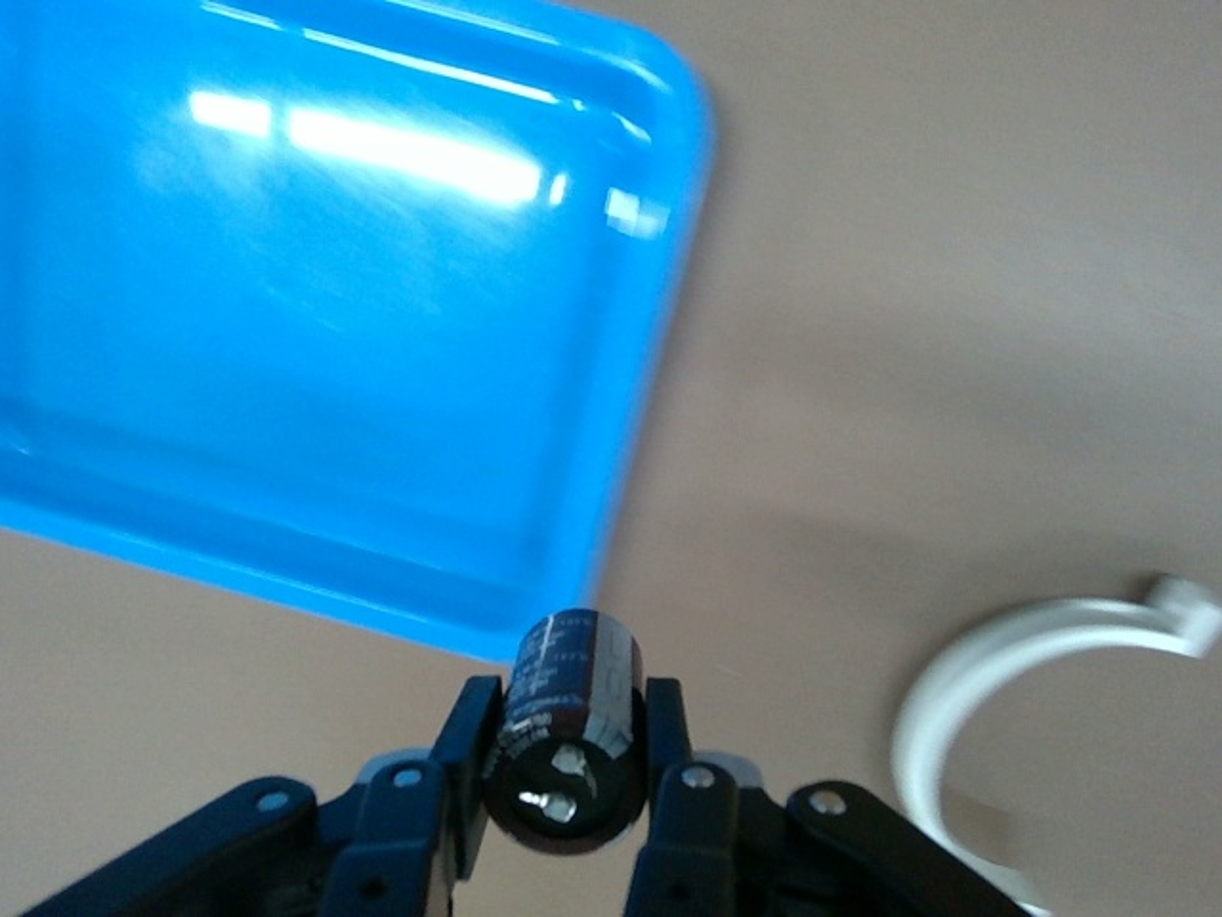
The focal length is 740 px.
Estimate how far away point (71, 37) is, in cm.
29.9
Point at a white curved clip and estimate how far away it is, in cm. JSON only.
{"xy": [1177, 621], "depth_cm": 31.1}
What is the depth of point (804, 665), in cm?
35.5
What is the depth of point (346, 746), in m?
0.389
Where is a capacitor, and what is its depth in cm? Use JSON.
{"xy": [566, 759], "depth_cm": 12.7}
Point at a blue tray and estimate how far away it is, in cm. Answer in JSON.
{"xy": [340, 258], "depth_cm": 31.6}
